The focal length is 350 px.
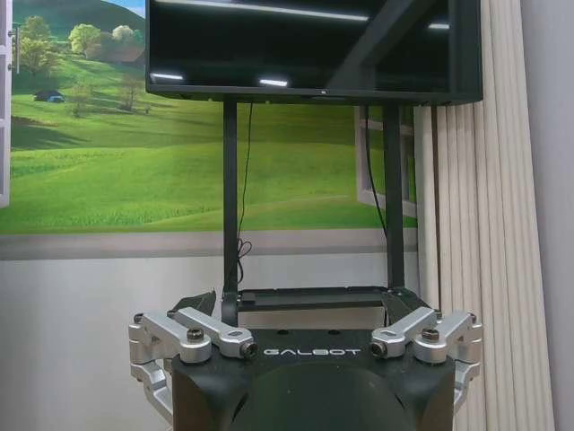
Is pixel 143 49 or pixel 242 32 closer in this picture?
pixel 242 32

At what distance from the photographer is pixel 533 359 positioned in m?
1.068

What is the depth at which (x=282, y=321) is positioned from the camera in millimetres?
1171

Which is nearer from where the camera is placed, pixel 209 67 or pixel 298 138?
pixel 209 67

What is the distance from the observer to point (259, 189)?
119.8cm

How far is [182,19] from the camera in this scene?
0.938 metres

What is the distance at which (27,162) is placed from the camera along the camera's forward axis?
1157 mm

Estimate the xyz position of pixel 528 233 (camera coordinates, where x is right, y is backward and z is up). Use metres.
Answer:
(0.775, -1.098, -0.048)

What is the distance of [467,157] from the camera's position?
43.60 inches

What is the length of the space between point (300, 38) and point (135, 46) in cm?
60.5

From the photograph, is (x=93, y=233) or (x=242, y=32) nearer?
(x=242, y=32)

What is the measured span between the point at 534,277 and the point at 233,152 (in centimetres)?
100.8

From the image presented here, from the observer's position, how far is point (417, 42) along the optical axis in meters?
1.008

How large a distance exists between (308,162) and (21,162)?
0.958 m

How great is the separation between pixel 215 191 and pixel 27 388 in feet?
2.869

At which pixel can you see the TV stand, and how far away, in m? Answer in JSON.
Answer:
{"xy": [308, 301], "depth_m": 0.920}

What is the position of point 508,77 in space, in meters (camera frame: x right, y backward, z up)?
(0.728, -1.125, 0.455)

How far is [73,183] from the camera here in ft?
3.817
